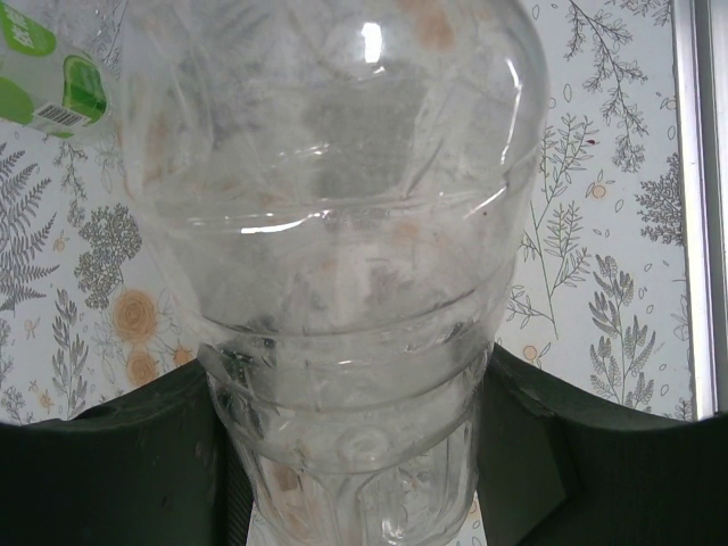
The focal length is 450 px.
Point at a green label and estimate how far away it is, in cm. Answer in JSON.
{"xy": [84, 96], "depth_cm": 30.6}
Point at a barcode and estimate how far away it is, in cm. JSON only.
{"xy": [57, 114], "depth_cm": 30.1}
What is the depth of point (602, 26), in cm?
27.1
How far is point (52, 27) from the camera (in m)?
0.368
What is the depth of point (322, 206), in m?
0.291
